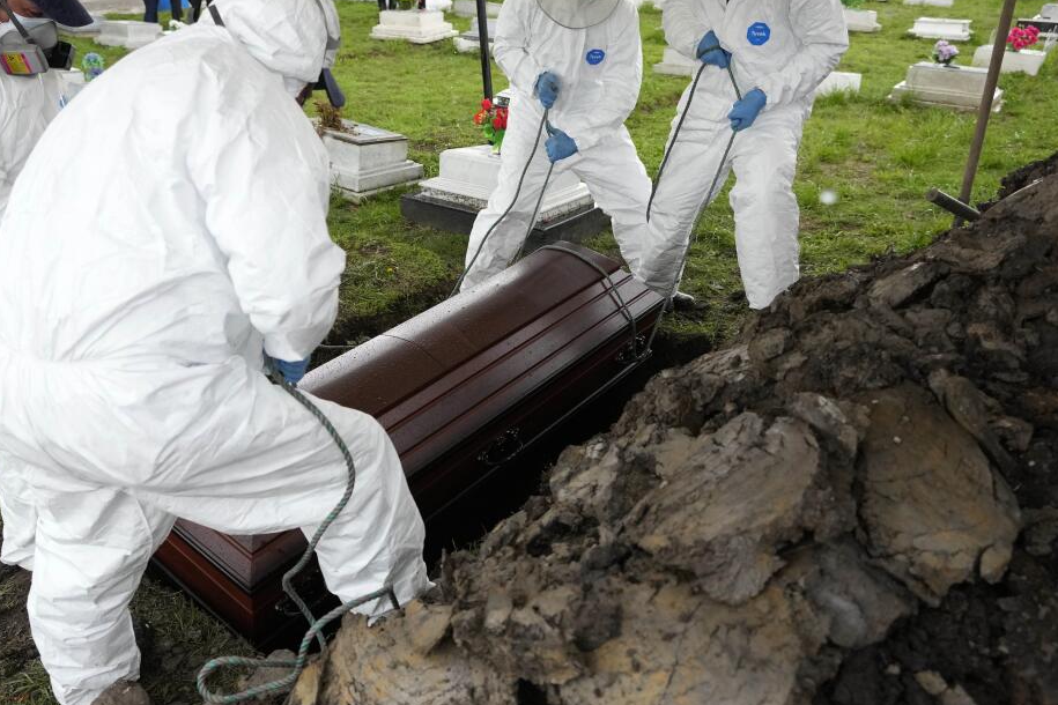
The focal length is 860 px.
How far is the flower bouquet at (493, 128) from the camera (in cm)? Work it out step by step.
Endpoints: (499, 100), (492, 151)
Physical size ≈ 34.0 cm
Size in pixels = √((499 − 492)² + (151 − 100)²) = 51 px
Distance from the camera = focal length × physical size / size in pixels = 860 × 34.0 / 51 = 573.3 cm
